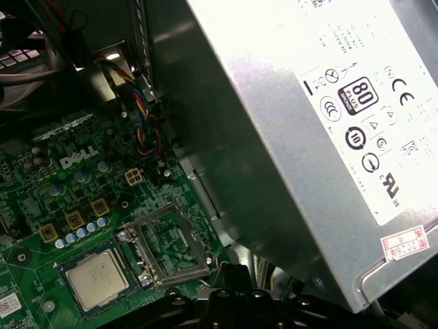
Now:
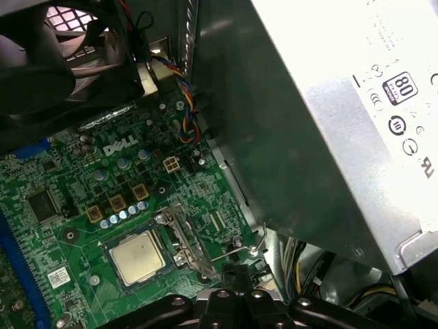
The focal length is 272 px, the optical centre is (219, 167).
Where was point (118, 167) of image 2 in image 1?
[75, 181]
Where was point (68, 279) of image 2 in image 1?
[19, 307]
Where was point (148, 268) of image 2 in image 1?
[109, 290]
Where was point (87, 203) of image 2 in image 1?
[42, 221]
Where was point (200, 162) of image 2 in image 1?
[166, 174]
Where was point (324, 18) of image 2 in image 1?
[270, 16]
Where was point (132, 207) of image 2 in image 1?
[91, 224]
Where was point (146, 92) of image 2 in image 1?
[104, 100]
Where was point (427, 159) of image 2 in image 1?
[390, 176]
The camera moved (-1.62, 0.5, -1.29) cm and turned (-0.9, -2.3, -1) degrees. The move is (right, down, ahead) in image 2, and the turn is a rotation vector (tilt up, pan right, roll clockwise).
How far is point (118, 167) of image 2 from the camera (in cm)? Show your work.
Same point in image 1: (75, 181)
Lens distortion: small
With the camera's turn undone = (75, 181) rotated by (0.9, 2.3, 1) degrees = (89, 174)
Disparity in x = 89 - 118 = -29 px
Pixels from centre = 89 - 219 = -130 px
Depth = (focal length × move right - pixels from centre × move ahead) / disparity = (272 × (-1.62) - (-130) × (-1.29)) / (-29) = (-440.64 - 167.7) / (-29) = -608.34 / (-29) = 21.0 cm
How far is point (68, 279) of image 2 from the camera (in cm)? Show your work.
Same point in image 1: (19, 307)
Lens distortion: small
With the camera's turn undone = (19, 307) rotated by (0.9, 2.3, 1) degrees = (35, 295)
Disparity in x = 35 - 68 = -33 px
Pixels from centre = 35 - 219 = -184 px
Depth = (focal length × move right - pixels from centre × move ahead) / disparity = (272 × (-1.62) - (-184) × (-1.29)) / (-33) = (-440.64 - 237.36) / (-33) = -678 / (-33) = 20.5 cm
